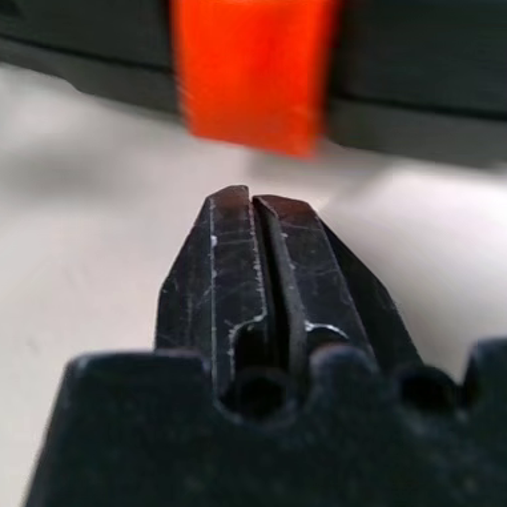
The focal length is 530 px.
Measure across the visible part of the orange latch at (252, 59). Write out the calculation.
Physical size ≈ 3.2 cm
Edges: (174, 52), (327, 66)
Size in pixels = √((327 − 174)² + (66 − 52)²) = 154 px
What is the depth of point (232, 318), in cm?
6.4
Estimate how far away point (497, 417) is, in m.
0.049
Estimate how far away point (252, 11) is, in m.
0.093
